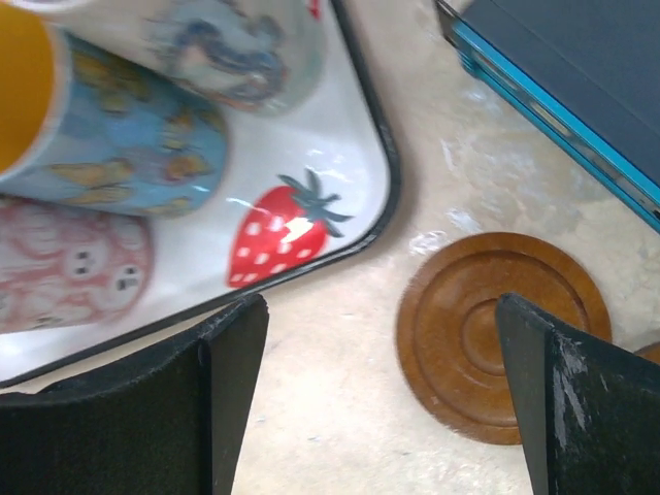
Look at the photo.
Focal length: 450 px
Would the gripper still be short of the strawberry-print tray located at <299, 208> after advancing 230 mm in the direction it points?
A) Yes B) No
B
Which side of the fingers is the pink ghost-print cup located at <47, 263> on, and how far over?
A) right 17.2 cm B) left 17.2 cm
B
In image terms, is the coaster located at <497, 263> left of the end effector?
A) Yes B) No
B
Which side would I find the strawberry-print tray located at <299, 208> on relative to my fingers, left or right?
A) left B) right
A
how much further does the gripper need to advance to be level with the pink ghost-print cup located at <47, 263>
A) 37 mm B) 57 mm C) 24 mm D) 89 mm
B
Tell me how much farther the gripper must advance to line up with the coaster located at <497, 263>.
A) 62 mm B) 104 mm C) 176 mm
A
